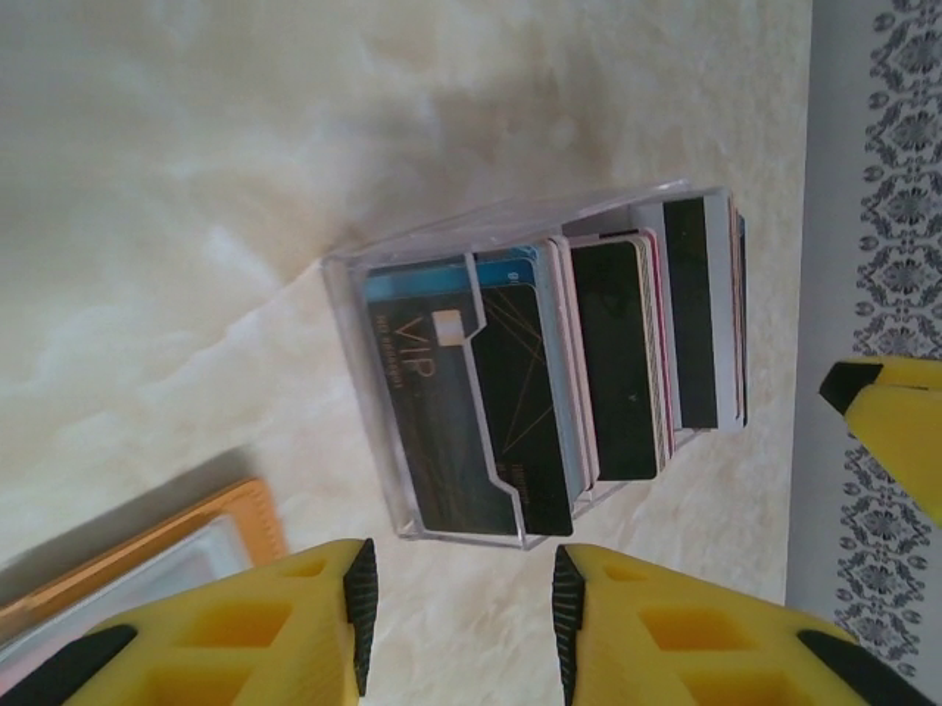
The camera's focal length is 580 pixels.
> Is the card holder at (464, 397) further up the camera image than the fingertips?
yep
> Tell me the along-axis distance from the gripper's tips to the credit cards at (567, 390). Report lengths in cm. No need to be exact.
9
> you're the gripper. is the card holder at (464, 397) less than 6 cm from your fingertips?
nope
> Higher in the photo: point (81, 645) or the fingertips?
the fingertips
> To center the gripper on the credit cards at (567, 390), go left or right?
right
